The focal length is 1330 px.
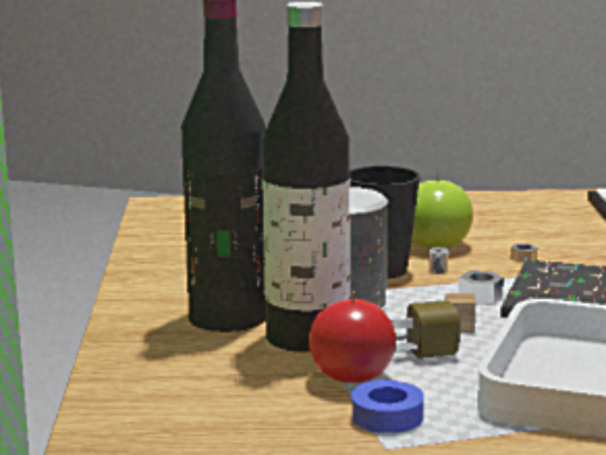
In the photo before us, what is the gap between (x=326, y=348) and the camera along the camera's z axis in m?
1.083

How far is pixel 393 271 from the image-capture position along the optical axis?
4.453ft

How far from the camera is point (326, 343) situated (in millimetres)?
1083

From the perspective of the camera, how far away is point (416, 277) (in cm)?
136.3

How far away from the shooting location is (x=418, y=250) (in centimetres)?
144.7

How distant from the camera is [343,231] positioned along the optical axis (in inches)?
45.73

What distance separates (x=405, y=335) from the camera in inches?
46.19

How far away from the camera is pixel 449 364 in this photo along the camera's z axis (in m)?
1.146
